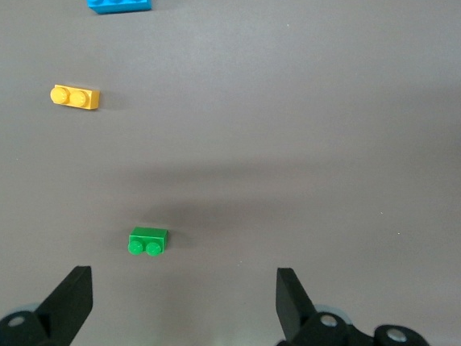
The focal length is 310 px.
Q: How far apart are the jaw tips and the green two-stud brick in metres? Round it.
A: 0.41 metres
